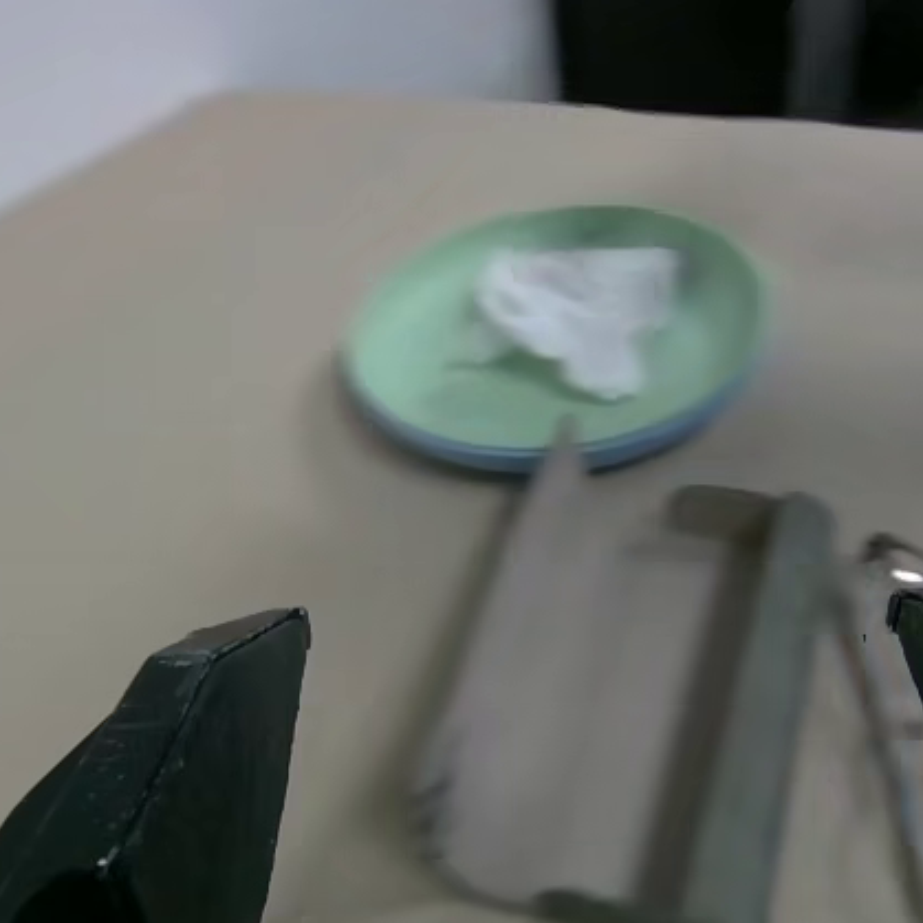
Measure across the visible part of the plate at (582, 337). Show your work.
True size ≈ 18.6 cm
Endpoints: (348, 351), (763, 327)
Size in pixels = √((763 − 348)² + (351 − 327)²) = 416 px
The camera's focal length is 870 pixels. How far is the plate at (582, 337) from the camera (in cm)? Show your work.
Distance = focal length × true size ÷ size in pixels = 870 × 18.6 ÷ 416 = 38.9 cm
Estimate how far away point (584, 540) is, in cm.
33.3
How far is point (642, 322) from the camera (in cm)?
40.6
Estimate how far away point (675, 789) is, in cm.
25.6
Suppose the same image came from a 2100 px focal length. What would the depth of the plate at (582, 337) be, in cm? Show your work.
Distance = focal length × true size ÷ size in pixels = 2100 × 18.6 ÷ 416 = 93.9 cm
